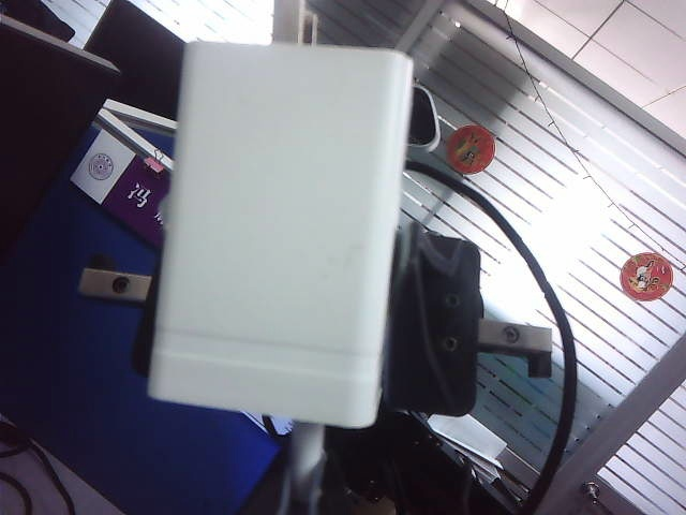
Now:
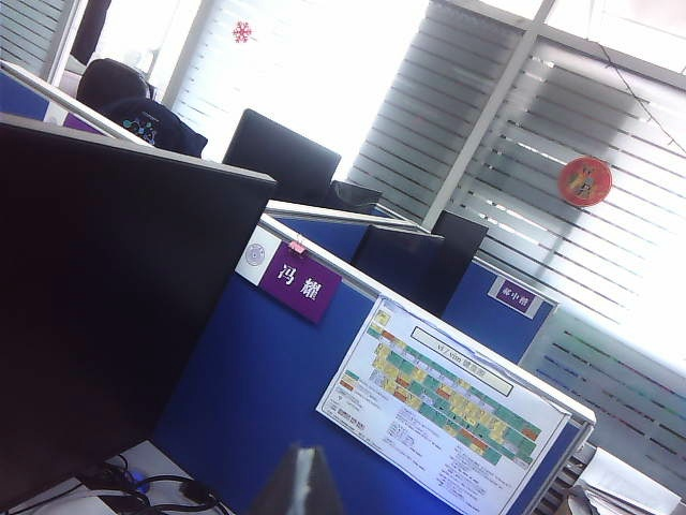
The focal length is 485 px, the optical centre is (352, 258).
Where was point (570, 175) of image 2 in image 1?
[459, 141]
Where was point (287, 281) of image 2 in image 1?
[139, 203]
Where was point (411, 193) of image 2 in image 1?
hidden
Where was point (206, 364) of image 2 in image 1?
[30, 289]
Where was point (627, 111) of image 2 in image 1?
[519, 86]
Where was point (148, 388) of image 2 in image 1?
out of view
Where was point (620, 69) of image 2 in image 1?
[519, 42]
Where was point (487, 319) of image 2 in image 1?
hidden
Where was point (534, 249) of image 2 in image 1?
[416, 209]
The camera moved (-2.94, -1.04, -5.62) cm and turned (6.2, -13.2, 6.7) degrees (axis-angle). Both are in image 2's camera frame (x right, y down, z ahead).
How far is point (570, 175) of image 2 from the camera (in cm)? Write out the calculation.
Same point in image 1: (459, 141)
Lens distortion: small
Corrected for the turn = (459, 141) rotated by (-6.2, 13.2, -6.7) degrees = (568, 170)
Shift in y = 170 - 175 = -5 px, too small to triangulate
Depth ≈ 177.2 cm
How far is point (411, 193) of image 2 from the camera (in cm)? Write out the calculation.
Same point in image 1: hidden, so can't triangulate
Depth ≈ 202.8 cm
